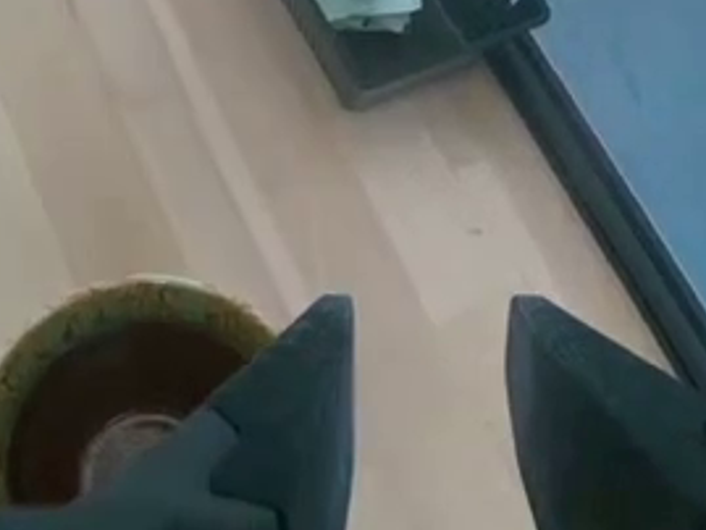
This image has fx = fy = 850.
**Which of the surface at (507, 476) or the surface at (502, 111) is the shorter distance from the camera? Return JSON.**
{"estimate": "surface at (507, 476)"}

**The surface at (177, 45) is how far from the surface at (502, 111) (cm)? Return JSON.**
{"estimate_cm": 17.4}

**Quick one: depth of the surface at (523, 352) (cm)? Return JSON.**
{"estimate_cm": 9.7}

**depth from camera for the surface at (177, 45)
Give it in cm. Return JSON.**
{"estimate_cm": 41.9}

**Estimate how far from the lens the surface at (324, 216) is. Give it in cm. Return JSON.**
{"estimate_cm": 40.6}

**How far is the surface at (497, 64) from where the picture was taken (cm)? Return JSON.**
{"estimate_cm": 45.0}

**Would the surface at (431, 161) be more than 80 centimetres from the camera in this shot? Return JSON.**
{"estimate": false}

